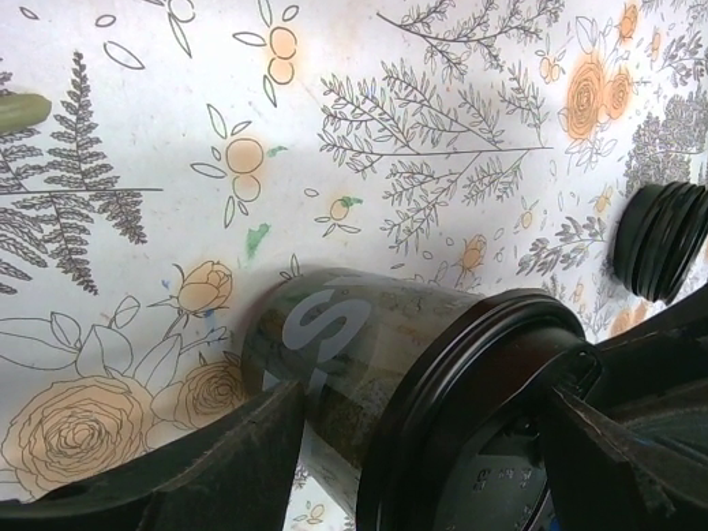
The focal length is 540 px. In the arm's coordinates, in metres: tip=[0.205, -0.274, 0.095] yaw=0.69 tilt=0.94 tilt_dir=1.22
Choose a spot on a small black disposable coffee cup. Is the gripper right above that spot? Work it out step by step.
Small black disposable coffee cup: pixel (429, 377)
Where the gripper would land: (421, 395)
Error right in the picture ≈ -0.013 m
Error up in the picture ≈ 0.017 m
Picture right, in the arm's axes = (cos(yaw), sin(yaw)) = (cos(0.69), sin(0.69)) = (0.771, 0.637)
Picture up, in the arm's axes = (-sin(yaw), cos(yaw)) = (-0.637, 0.771)
Move = error right × picture right + error up × picture up = -0.013 × (0.771, 0.637) + 0.017 × (-0.637, 0.771) = (-0.021, 0.005) m
Goal = tip + move = (0.205, -0.274) + (-0.021, 0.005) = (0.184, -0.269) m
Distance to move = √((-0.021)² + 0.005²) = 0.022 m
Lined up (within 0.02 m)? 0.022 ≥ 0.02, so no
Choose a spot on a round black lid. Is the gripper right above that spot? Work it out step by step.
Round black lid: pixel (453, 493)
Where the gripper would land: (421, 395)
Error right in the picture ≈ -0.017 m (as if seen from straight overhead; perspective puts the point's pixel right of the landing spot)
Error up in the picture ≈ -0.008 m
Picture right, in the arm's axes = (cos(yaw), sin(yaw)) = (cos(0.69), sin(0.69)) = (0.771, 0.637)
Picture up, in the arm's axes = (-sin(yaw), cos(yaw)) = (-0.637, 0.771)
Move = error right × picture right + error up × picture up = -0.017 × (0.771, 0.637) + (-0.008) × (-0.637, 0.771) = (-0.008, -0.017) m
Goal = tip + move = (0.205, -0.274) + (-0.008, -0.017) = (0.197, -0.291) m
Distance to move = √((-0.008)² + (-0.017)²) = 0.019 m
Lined up (within 0.02 m)? 0.019 < 0.02, so yes
